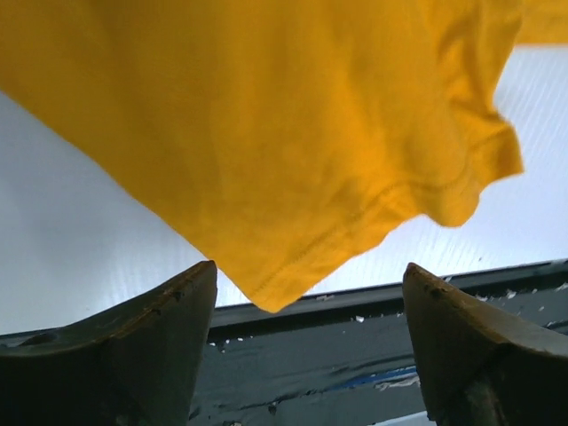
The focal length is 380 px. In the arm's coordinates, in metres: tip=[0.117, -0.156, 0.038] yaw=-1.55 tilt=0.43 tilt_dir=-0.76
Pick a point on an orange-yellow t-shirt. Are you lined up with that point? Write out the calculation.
Orange-yellow t-shirt: at (271, 133)
Where the gripper would land: (285, 221)
Error right in the picture ≈ -0.004 m
Error up in the picture ≈ 0.043 m
Picture right, in the arm's axes = (cos(yaw), sin(yaw)) = (cos(-1.55), sin(-1.55)) = (0.021, -1.000)
Picture up, in the arm's axes = (-sin(yaw), cos(yaw)) = (1.000, 0.021)
Move = error right * picture right + error up * picture up = -0.004 * (0.021, -1.000) + 0.043 * (1.000, 0.021) = (0.043, 0.005) m
New position = tip + move = (0.117, -0.156) + (0.043, 0.005) = (0.160, -0.151) m
Distance to move = sqrt(0.043^2 + 0.005^2) = 0.043 m
Lined up (within 0.02 m)? 0.043 >= 0.02, so no
